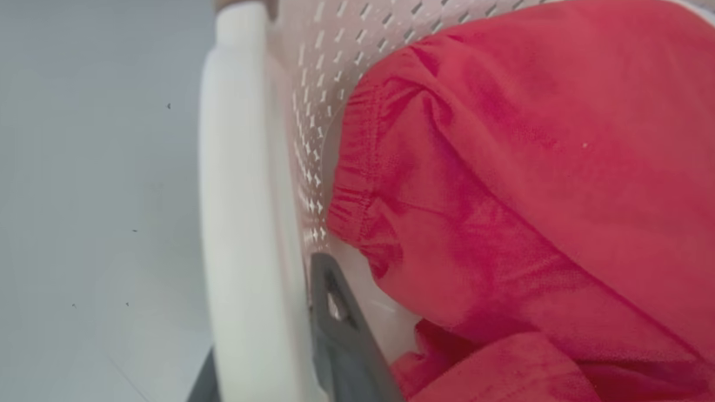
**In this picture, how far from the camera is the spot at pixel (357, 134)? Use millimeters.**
208 mm

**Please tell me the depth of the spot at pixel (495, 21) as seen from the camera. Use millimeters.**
210 mm

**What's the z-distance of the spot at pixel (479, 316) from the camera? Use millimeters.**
197 mm

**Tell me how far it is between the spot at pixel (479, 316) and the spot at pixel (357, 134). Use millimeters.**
100 mm

